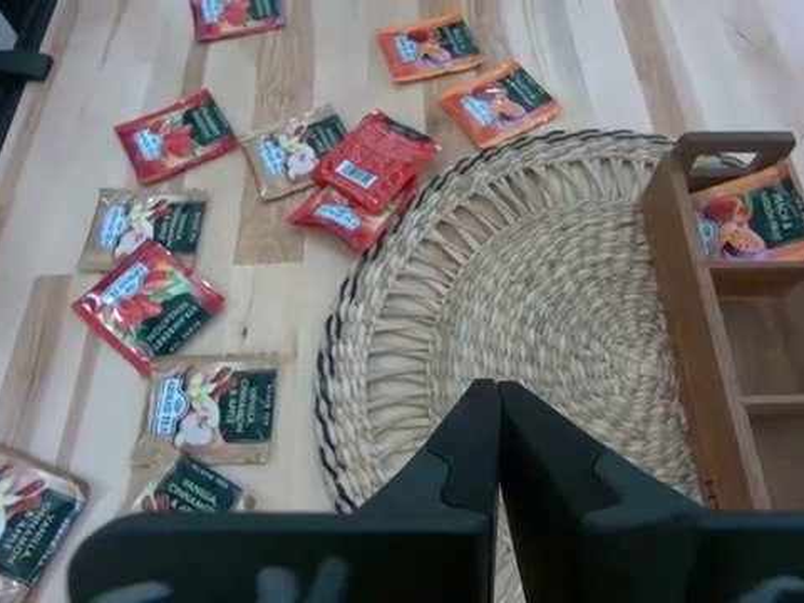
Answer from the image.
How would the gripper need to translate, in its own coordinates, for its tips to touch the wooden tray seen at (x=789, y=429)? right by 7.1 in, then down by 4.5 in, then forward by 6.4 in
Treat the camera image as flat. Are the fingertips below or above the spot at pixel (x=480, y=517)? above
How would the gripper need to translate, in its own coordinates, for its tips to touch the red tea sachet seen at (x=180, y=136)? left by 8.2 in, then up by 1.3 in, then forward by 12.8 in
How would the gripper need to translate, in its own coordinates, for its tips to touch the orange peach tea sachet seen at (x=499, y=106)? right by 1.2 in, then up by 2.1 in, then forward by 14.0 in
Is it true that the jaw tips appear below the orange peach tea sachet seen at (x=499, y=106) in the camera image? yes
